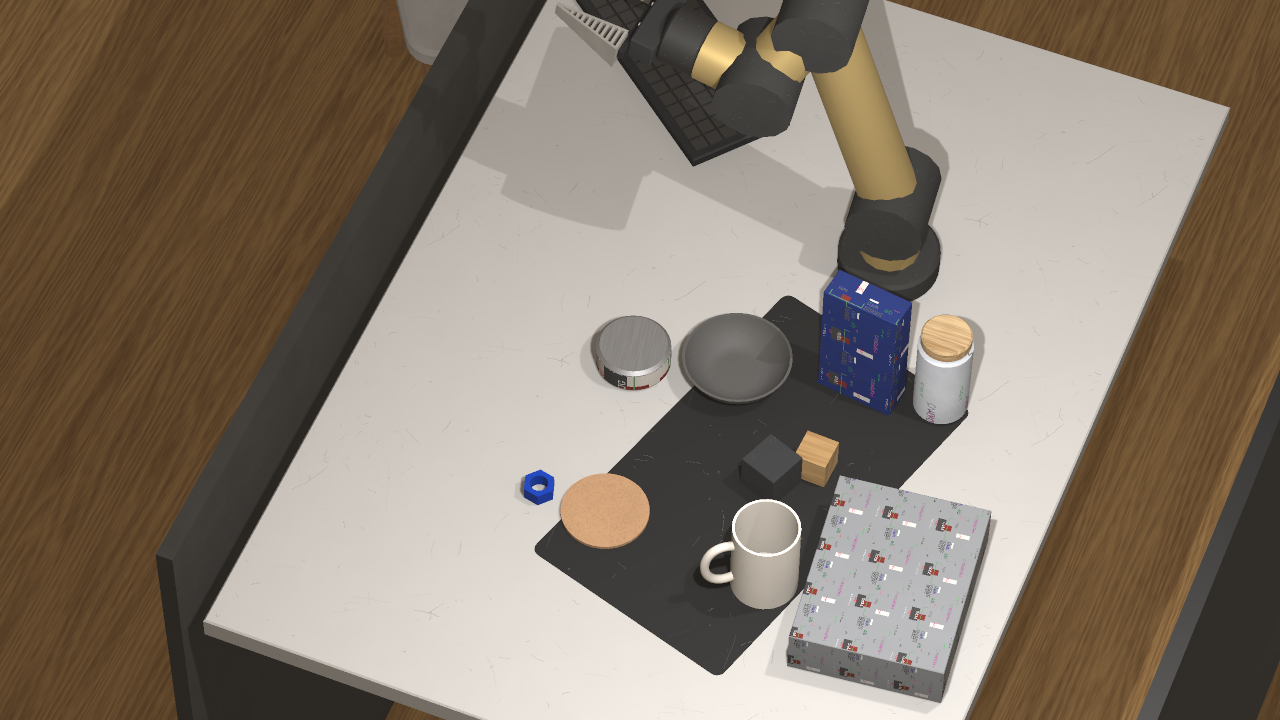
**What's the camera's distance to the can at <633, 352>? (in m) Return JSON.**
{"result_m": 5.40}

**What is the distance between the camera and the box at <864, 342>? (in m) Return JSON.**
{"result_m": 5.31}

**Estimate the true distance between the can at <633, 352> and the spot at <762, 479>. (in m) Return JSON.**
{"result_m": 0.23}

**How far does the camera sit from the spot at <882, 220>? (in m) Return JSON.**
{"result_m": 5.38}

